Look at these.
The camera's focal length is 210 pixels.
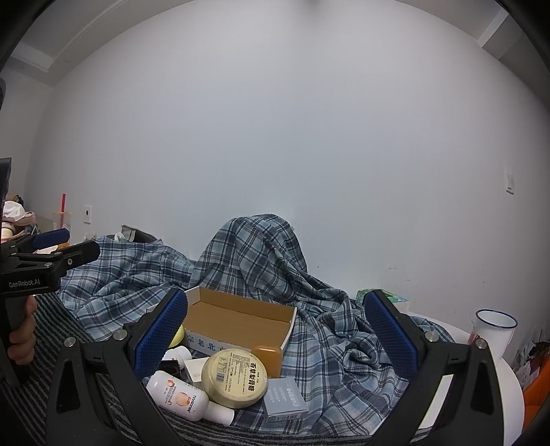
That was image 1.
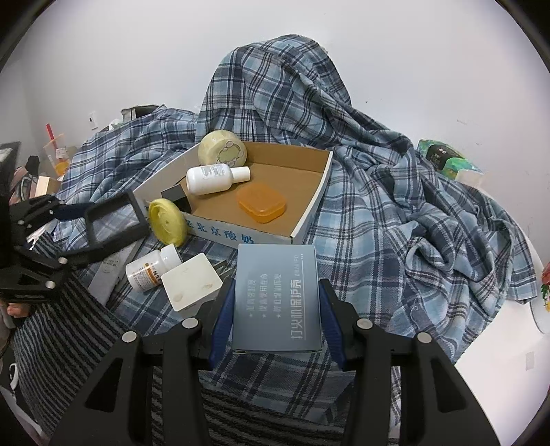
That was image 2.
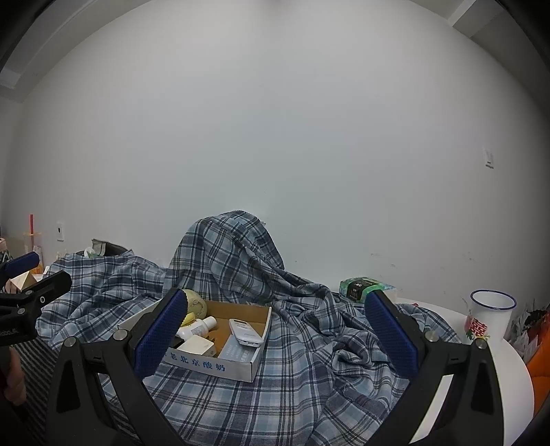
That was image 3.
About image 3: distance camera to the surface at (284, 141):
603mm
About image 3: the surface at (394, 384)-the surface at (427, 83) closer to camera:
The surface at (394, 384)
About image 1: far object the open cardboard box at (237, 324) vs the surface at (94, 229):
The surface at (94, 229)
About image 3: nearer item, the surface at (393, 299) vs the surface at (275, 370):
The surface at (275, 370)
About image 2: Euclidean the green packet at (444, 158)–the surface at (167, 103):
734mm
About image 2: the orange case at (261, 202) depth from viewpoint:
251mm
